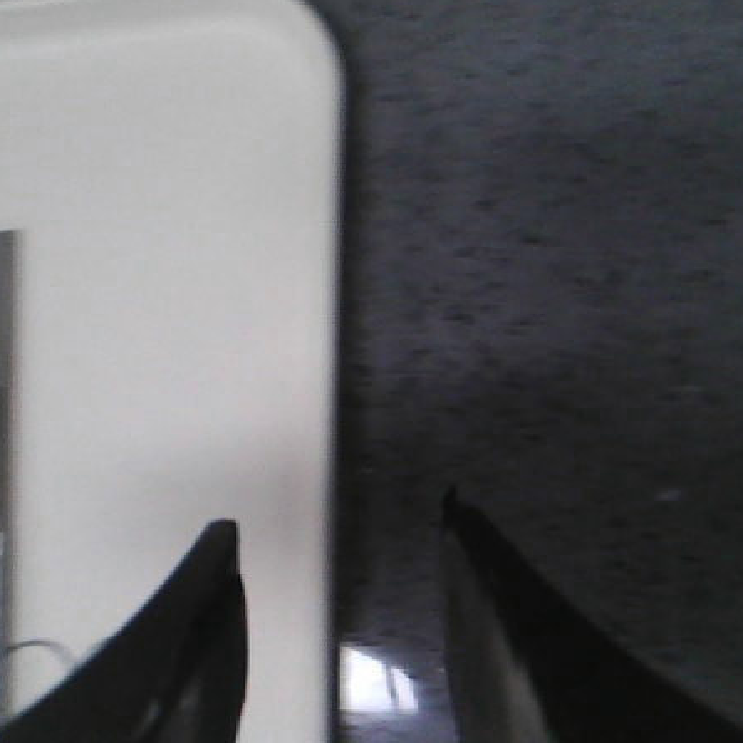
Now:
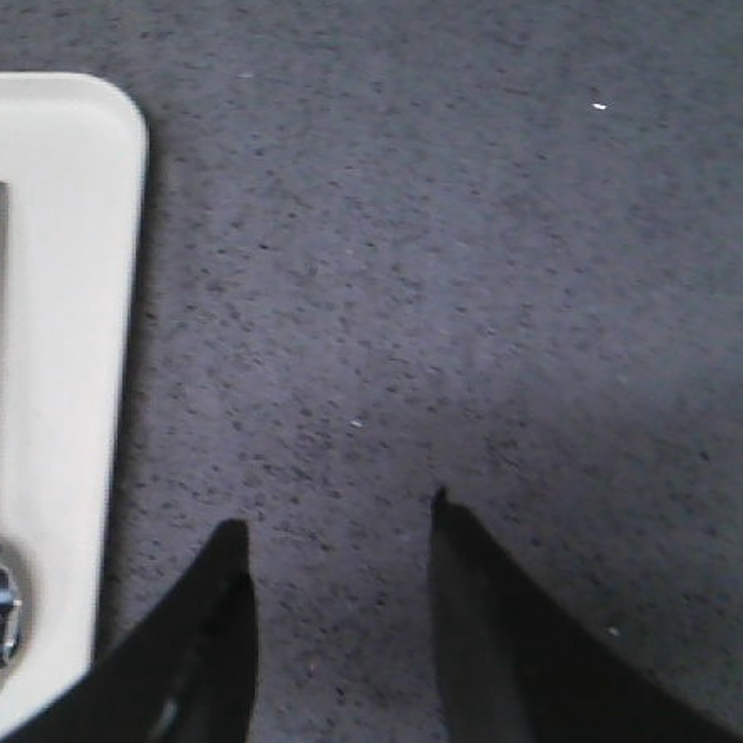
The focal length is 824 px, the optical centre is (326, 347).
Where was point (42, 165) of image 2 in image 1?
[172, 134]
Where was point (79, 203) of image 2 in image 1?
[235, 194]
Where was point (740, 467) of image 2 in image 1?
out of view
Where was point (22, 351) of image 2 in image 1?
[185, 439]
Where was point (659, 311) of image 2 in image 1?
out of view
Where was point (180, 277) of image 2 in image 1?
[402, 305]
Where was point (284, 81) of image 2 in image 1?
out of view
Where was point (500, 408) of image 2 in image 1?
out of view
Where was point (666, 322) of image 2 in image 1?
out of view
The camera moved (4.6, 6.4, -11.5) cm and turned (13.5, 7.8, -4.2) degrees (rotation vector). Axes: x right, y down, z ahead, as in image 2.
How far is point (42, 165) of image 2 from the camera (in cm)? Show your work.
Same point in image 1: (172, 134)
Lens distortion: small
Without the rotation = (172, 134) rotated by (-13.5, -7.8, 4.2) degrees = (68, 314)
Shift in y = 314 − 165 = 149 px
Pixels from centre = 314 − 347 = -33 px
Depth = (focal length × move down − pixels from centre × move ahead) ÷ shift = (824 × 6.4 − (-33) × (-11.5)) ÷ 149 = (5273.6 − 379.5) ÷ 149 = 4894.1 ÷ 149 = 32.8 cm
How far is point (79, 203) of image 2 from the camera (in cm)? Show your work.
Same point in image 1: (235, 194)
Lens distortion: small
Without the rotation = (235, 194) rotated by (-13.5, -7.8, 4.2) degrees = (126, 378)
Shift in y = 378 − 203 = 175 px
Pixels from centre = 378 − 347 = 31 px
Depth = (focal length × move down − pixels from centre × move ahead) ÷ shift = (824 × 6.4 − 31 × (-11.5)) ÷ 175 = (5273.6 − (-356.5)) ÷ 175 = 5630.1 ÷ 175 = 32.2 cm
